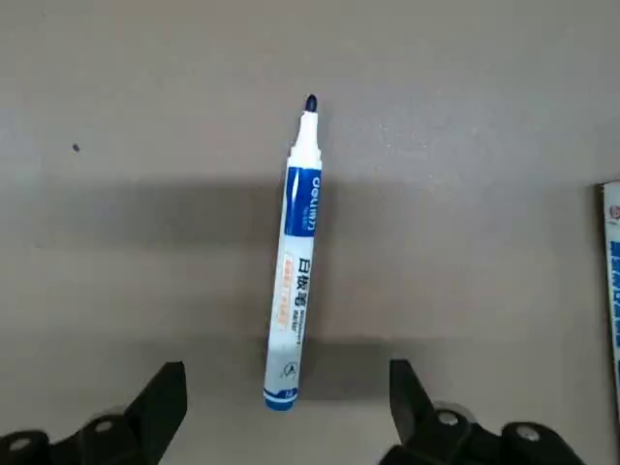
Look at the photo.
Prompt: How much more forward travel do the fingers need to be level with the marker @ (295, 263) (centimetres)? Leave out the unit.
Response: 0.8

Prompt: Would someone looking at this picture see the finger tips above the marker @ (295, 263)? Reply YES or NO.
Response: NO

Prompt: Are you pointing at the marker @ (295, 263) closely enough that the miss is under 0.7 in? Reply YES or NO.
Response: NO

